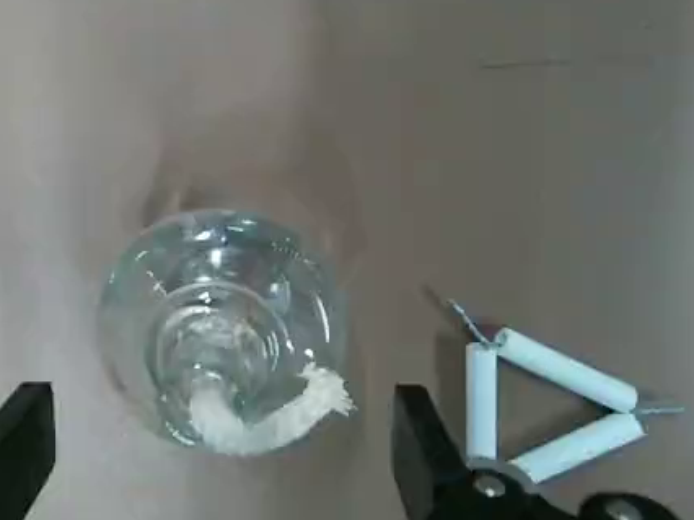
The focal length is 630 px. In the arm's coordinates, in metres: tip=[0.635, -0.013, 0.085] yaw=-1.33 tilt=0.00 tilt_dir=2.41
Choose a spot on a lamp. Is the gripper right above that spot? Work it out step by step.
Lamp: at (219, 326)
Spot straight below the gripper: (227, 393)
Error right in the image ≈ -0.006 m
Error up in the image ≈ 0.002 m
Image right, in the arm's axes = (cos(yaw), sin(yaw)) = (cos(-1.33), sin(-1.33)) = (0.238, -0.971)
Image up, in the arm's axes = (-sin(yaw), cos(yaw)) = (0.971, 0.238)
Move = error right * image right + error up * image up = -0.006 * (0.238, -0.971) + 0.002 * (0.971, 0.238) = (0.001, 0.006) m
New position = tip + move = (0.635, -0.013) + (0.001, 0.006) = (0.636, -0.007) m
Distance to move = sqrt(0.001^2 + 0.006^2) = 0.006 m
Lined up (within 0.02 m)? 0.006 < 0.02, so yes
